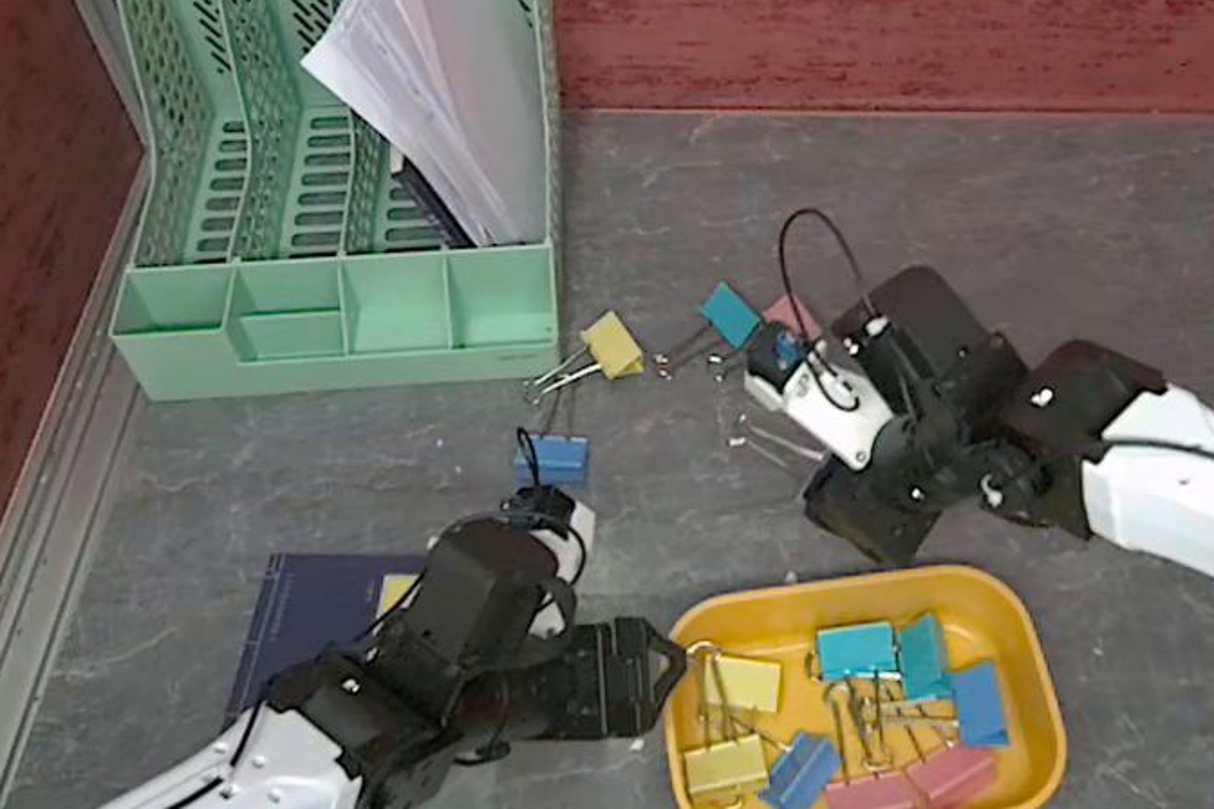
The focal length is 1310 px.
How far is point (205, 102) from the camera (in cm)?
119.4
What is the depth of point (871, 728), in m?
0.87
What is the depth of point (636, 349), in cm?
104.2
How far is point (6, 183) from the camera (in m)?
1.02
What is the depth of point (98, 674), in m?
0.90
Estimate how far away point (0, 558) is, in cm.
100.6
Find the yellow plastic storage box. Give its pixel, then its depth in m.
(862, 712), 0.876 m
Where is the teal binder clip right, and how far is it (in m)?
(925, 641), 0.887 m
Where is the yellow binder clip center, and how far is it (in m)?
(718, 764), 0.835 m
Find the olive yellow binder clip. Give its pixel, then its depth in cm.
(741, 685), 86.8 cm
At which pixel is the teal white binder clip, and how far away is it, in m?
(846, 654), 0.891 m
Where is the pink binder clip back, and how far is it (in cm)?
(886, 799), 84.5 cm
